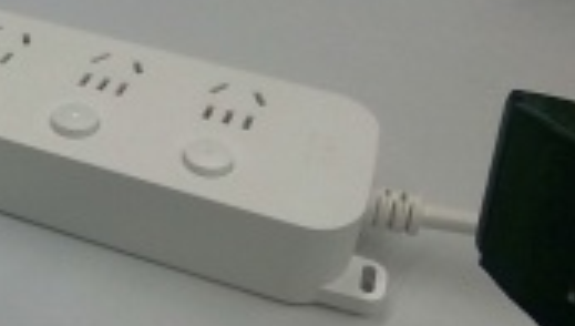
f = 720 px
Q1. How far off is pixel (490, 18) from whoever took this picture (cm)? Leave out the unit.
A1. 38.7

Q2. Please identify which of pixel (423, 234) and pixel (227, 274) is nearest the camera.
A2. pixel (227, 274)

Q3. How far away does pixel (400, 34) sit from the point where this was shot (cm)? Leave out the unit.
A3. 35.8

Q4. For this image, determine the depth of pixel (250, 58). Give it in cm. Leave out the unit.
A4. 31.9

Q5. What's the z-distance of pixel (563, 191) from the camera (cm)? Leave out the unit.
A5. 9.3

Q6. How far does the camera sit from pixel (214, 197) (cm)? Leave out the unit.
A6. 20.0

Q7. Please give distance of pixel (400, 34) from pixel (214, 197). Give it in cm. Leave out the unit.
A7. 18.7

